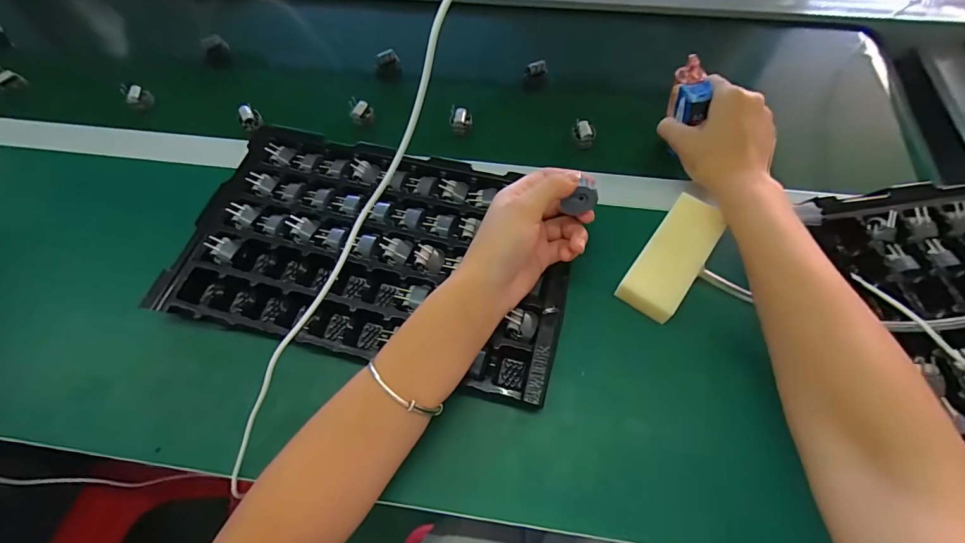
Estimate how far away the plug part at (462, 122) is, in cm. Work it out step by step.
Edges: (461, 106), (461, 136)
Real span ≈ 3.4 cm
Apparent span = 136 - 106 = 30 px
Focal length ≈ 430 px
Distance = focal length * real span / apparent span = 430 * 3.4 / 30 = 48.7 cm
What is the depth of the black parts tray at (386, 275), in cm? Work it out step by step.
Edges: (194, 222), (564, 317)
Real span ≈ 36.1 cm
Apparent span = sqrt((564 - 194)^2 + (317 - 222)^2) = 382 px
Distance = focal length * real span / apparent span = 430 * 36.1 / 382 = 40.6 cm
